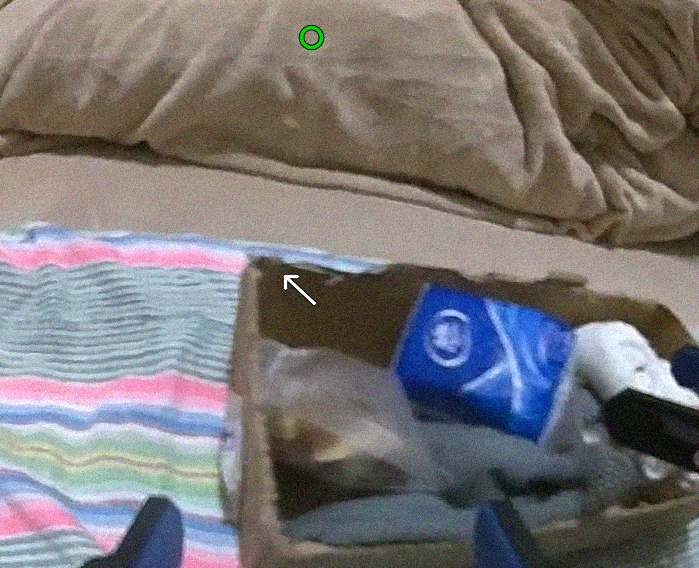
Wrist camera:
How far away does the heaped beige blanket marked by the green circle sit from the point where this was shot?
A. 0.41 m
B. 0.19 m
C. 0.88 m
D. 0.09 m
A. 0.41 m
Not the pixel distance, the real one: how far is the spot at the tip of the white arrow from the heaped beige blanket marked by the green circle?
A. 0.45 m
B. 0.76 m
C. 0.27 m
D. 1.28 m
C. 0.27 m
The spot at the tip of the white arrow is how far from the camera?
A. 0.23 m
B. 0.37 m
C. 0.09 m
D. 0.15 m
A. 0.23 m
